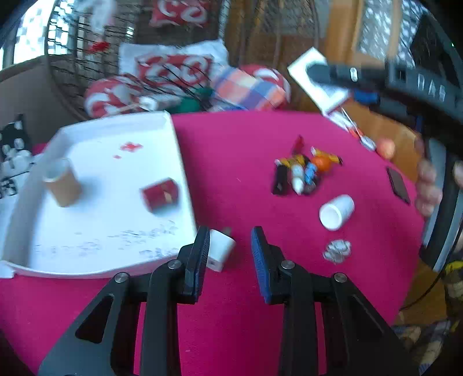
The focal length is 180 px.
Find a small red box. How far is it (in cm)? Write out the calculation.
Pixel: (163, 193)
Edge pixels: (157, 183), (164, 205)
Apparent size = √((164 - 157)² + (205 - 183)²) = 23 px
Physical size ≈ 2.6 cm
Depth = focal length × physical size / apparent size = 180 × 2.6 / 23 = 20.3 cm
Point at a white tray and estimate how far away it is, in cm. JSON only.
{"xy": [108, 232], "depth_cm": 16.6}
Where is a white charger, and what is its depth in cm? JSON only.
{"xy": [220, 245], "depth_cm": 16.0}
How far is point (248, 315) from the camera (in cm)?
13.6
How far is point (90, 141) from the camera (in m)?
0.281
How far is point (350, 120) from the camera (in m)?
0.550
